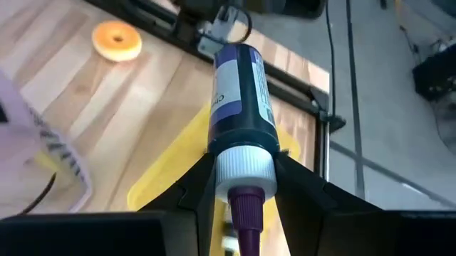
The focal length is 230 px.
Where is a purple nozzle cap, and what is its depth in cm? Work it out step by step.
Pixel: (246, 196)
Edges: (232, 221), (262, 221)
Span in pixels = 262 - 232 = 30 px
True span ≈ 1.1 cm
Depth = focal length * true span / span in pixels = 230 * 1.1 / 30 = 8.4 cm
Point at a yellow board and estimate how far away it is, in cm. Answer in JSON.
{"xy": [182, 153], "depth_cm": 40.8}
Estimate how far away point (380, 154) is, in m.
1.998
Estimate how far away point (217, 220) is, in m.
0.376
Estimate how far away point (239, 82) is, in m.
0.125
